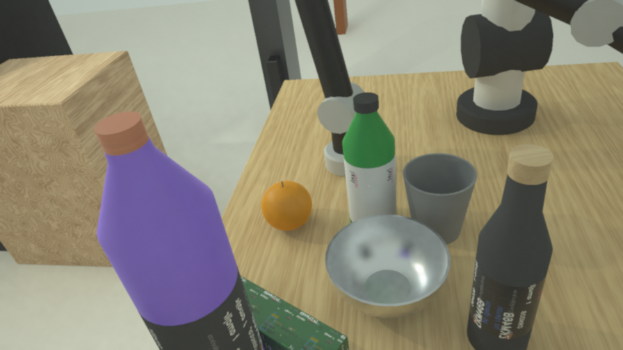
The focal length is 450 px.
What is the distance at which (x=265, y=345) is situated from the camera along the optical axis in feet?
1.582

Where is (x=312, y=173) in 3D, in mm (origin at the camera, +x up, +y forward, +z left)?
(3, 755, -2)

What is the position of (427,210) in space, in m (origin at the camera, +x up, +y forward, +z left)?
(-0.043, 0.547, -0.141)

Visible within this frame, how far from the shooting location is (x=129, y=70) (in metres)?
1.592

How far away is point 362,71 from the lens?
284.4 cm

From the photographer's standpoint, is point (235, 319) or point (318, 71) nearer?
point (235, 319)

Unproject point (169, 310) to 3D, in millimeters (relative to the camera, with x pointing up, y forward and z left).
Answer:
(-102, 337, 107)

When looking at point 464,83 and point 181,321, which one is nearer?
point 181,321

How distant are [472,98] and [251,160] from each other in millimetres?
418

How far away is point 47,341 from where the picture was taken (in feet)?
4.779

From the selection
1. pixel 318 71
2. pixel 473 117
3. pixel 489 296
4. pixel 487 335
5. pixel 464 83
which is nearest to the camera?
pixel 489 296

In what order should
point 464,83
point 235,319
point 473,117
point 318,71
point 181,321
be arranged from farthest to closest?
1. point 464,83
2. point 473,117
3. point 318,71
4. point 235,319
5. point 181,321

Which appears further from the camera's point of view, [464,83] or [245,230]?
[464,83]

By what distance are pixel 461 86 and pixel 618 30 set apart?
16.27 inches

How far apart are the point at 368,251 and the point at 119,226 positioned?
342mm

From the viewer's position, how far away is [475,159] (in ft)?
2.389

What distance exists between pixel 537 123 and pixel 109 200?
731 mm

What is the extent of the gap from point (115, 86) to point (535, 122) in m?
1.293

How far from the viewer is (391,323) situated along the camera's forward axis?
1.650 ft

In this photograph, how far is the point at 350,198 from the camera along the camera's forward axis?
1.960 ft

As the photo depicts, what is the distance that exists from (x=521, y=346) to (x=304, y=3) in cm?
48.0

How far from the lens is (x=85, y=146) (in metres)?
1.365

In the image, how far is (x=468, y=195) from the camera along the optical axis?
21.18 inches
